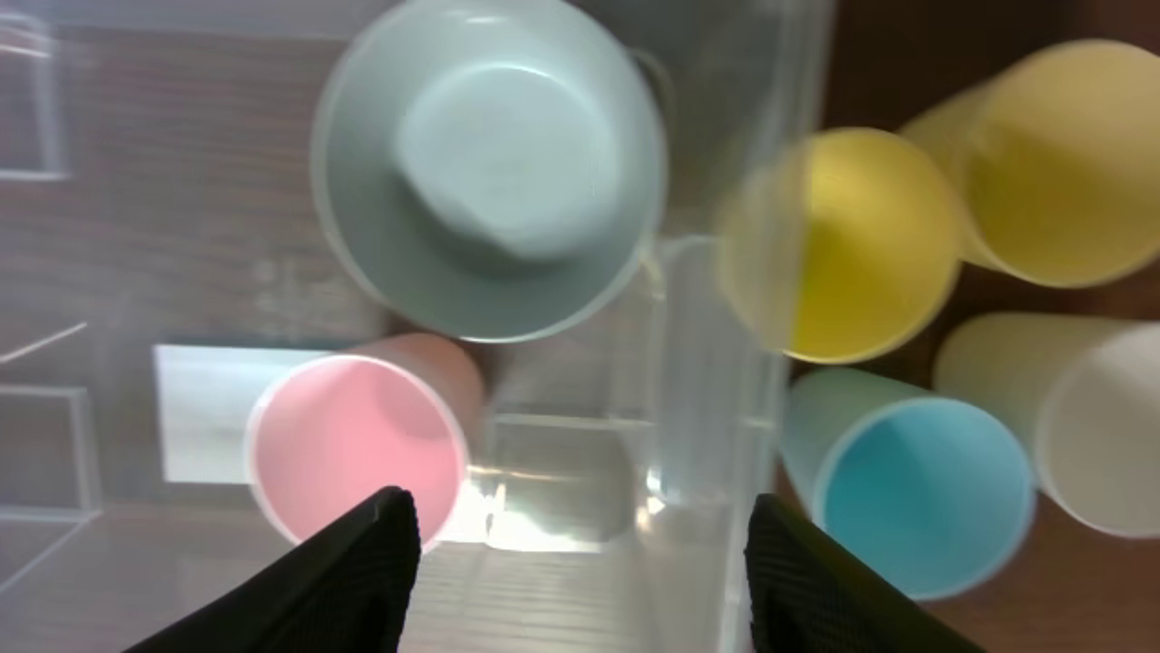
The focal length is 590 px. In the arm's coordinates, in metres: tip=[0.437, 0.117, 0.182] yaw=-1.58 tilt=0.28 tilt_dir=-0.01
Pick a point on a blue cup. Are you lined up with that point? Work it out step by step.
Blue cup: at (908, 465)
Spot straight below the gripper: (576, 339)
Error right in the picture ≈ 0.146 m
Error up in the picture ≈ -0.049 m
Picture right, in the arm's axes = (cos(yaw), sin(yaw)) = (cos(-1.58), sin(-1.58)) = (-0.009, -1.000)
Picture up, in the arm's axes = (-sin(yaw), cos(yaw)) = (1.000, -0.009)
Move = error right × picture right + error up × picture up = 0.146 × (-0.009, -1.000) + (-0.049) × (1.000, -0.009) = (-0.050, -0.146) m
Goal = tip + move = (0.437, 0.117) + (-0.050, -0.146) = (0.387, -0.029) m
Distance to move = √((-0.050)² + (-0.146)²) = 0.154 m
Lined up (within 0.02 m)? 0.154 ≥ 0.02, so no
